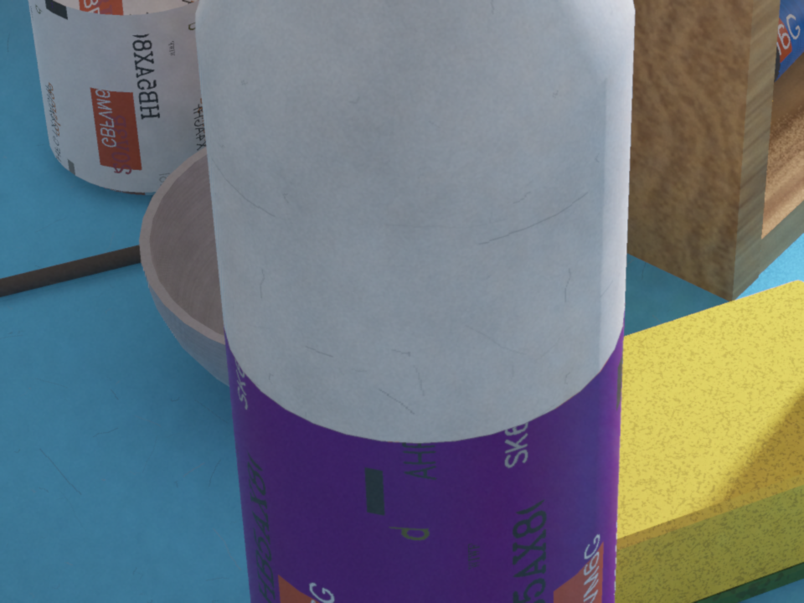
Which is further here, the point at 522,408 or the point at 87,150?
the point at 87,150

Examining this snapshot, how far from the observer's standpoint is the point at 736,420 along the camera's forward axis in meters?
0.72

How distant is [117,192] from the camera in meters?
0.86

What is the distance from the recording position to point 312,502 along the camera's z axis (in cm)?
57.2

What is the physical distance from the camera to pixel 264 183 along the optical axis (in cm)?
52.0

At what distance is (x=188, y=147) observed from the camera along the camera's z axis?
845 millimetres

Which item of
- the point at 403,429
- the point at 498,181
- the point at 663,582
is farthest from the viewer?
the point at 663,582

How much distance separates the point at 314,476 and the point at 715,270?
274 millimetres

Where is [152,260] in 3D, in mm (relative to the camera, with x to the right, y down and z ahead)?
(-72, -12, 770)

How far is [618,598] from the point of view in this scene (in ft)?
2.29

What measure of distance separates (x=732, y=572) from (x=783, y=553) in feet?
0.05

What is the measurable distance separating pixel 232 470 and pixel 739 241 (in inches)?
6.63

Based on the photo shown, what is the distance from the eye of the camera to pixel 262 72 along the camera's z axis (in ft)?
1.66

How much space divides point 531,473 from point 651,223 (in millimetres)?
266

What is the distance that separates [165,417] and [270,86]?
0.954 feet

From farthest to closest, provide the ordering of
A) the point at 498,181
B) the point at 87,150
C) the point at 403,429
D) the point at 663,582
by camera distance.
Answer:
the point at 87,150 → the point at 663,582 → the point at 403,429 → the point at 498,181

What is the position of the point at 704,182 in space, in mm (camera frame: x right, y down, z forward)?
(90, -36, 793)

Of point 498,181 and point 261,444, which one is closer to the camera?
point 498,181

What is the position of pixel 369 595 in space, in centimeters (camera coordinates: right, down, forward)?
(-0.7, 6.5, 58.3)

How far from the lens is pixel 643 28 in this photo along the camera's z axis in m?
0.77

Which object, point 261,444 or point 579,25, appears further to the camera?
point 261,444

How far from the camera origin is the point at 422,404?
0.54 m

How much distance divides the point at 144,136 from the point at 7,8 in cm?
13.2
